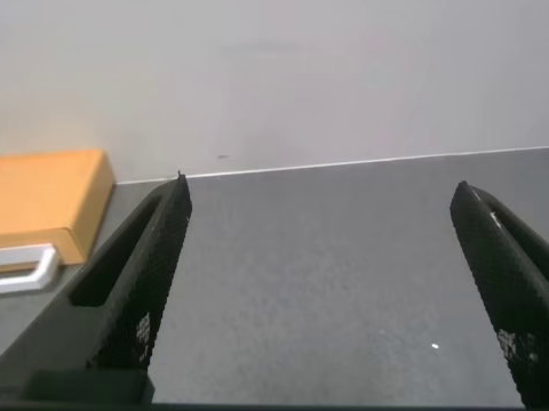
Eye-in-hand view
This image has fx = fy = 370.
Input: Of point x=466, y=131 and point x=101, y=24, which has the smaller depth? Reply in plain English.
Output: Point x=101, y=24, it seems.
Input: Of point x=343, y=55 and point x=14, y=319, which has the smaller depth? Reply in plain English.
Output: Point x=14, y=319, it seems.
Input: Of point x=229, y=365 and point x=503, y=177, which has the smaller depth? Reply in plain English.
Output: Point x=229, y=365, it seems.
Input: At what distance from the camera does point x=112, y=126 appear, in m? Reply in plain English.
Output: Somewhere near 0.665 meters.
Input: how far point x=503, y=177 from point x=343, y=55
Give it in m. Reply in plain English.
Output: Approximately 0.397 meters.
